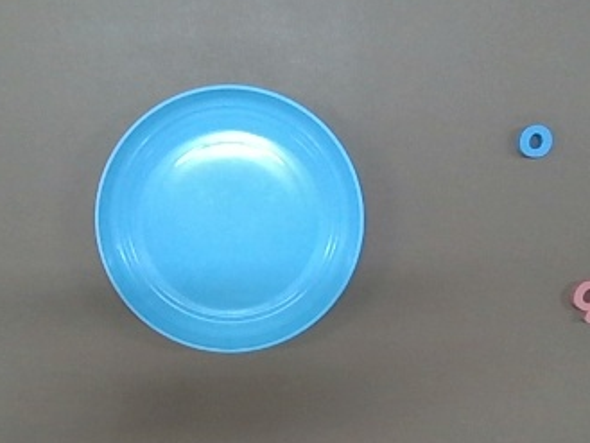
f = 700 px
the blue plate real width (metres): 0.197
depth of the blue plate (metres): 0.527
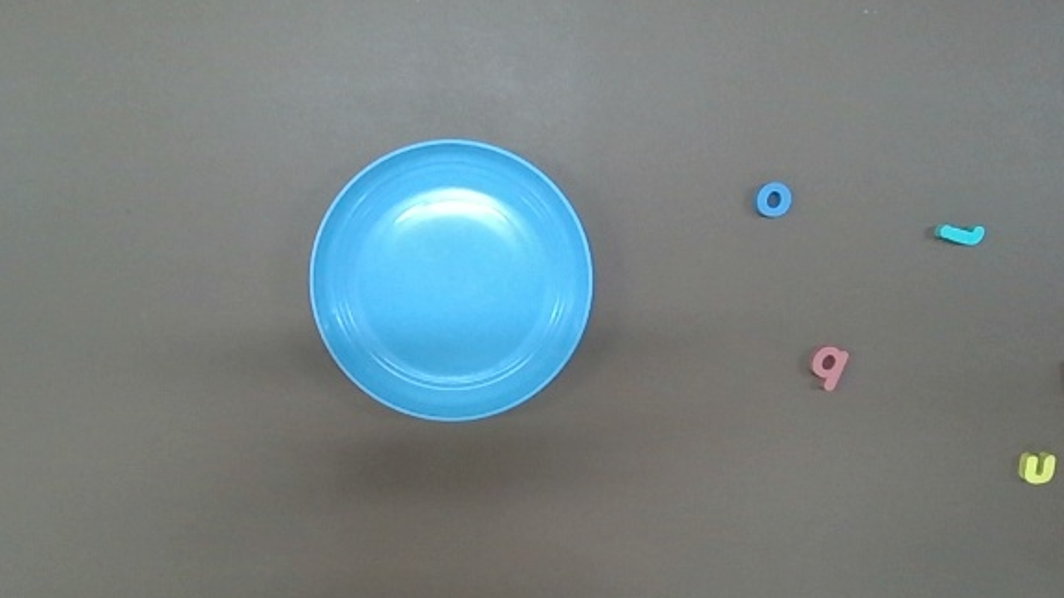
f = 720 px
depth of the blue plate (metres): 0.519
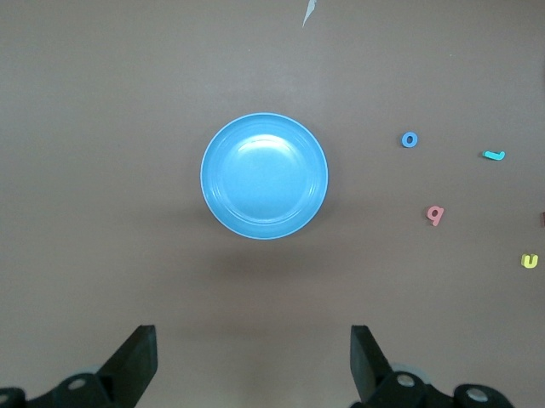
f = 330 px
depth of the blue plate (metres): 0.526
